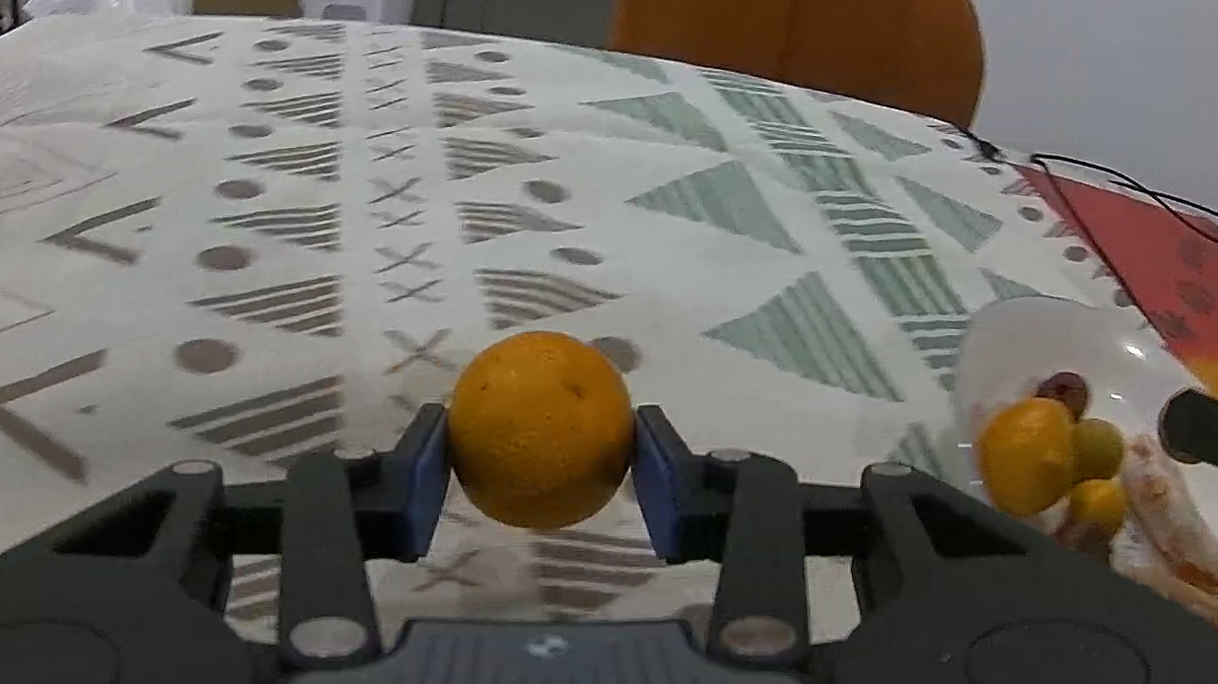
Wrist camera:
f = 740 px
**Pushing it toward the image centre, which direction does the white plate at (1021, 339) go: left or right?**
Left.

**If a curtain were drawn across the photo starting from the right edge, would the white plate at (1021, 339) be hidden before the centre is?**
Yes.

